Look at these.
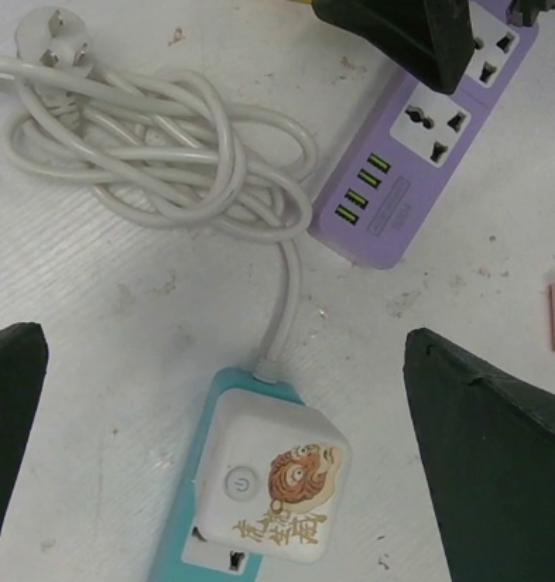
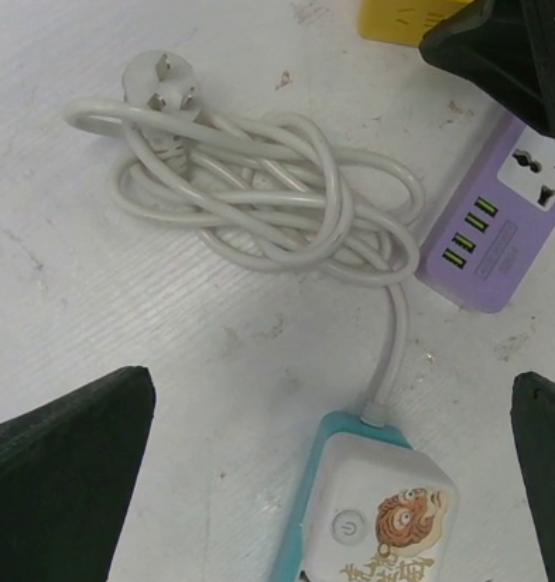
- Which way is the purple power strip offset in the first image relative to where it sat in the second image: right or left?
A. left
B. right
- A
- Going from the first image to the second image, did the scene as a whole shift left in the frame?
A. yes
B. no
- B
